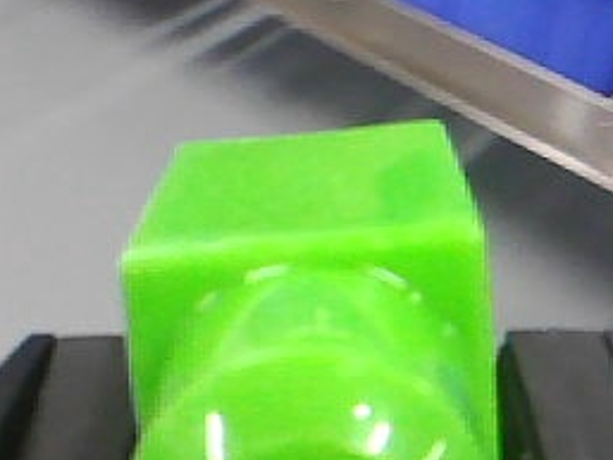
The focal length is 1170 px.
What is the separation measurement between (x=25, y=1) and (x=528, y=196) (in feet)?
3.371

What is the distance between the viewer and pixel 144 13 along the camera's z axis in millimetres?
2168

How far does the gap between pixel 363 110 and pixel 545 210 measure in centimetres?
35.4

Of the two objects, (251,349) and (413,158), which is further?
(413,158)

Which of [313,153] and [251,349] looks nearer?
[251,349]

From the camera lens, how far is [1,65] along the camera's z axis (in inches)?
80.39

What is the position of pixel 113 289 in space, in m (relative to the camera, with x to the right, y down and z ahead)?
(-0.258, 0.078, 1.587)

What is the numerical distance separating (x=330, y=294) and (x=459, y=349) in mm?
13

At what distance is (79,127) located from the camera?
1920 mm

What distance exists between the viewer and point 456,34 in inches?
56.48

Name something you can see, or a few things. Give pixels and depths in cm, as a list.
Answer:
- bright green block (301, 237): 10.6 cm

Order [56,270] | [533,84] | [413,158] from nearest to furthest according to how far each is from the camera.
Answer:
[413,158], [533,84], [56,270]

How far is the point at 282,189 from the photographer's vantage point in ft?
0.382

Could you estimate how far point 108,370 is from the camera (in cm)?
11.3

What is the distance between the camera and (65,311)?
64.08 inches

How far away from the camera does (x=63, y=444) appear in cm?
10.4

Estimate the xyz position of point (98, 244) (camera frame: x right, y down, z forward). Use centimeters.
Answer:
(-30.2, 2.0, 172.1)

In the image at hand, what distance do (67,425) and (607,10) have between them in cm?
126.1
